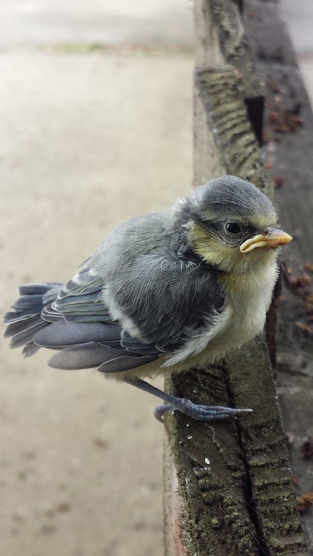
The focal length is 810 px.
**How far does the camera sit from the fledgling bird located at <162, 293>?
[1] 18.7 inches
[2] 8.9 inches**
2

